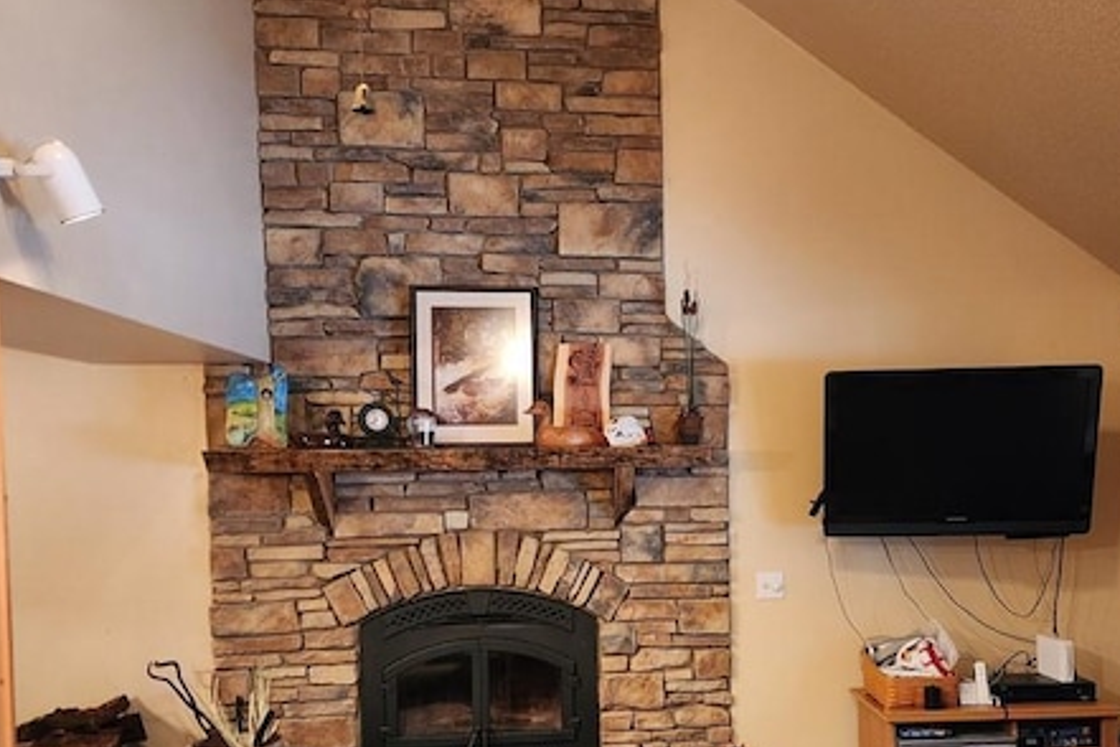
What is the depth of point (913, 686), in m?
3.608
